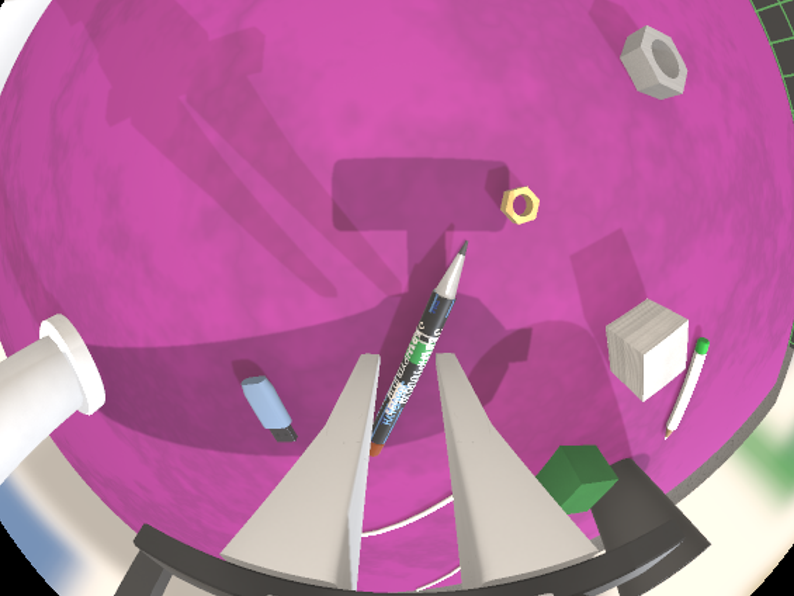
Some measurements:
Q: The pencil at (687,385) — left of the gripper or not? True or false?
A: false
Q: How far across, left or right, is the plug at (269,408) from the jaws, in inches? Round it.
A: left by 3 in
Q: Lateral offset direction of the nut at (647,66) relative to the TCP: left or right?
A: right
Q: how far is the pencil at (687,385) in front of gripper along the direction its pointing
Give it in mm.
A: 11 mm
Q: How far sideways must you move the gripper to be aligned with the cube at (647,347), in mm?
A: right by 103 mm
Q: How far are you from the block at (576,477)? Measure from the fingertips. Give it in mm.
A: 126 mm
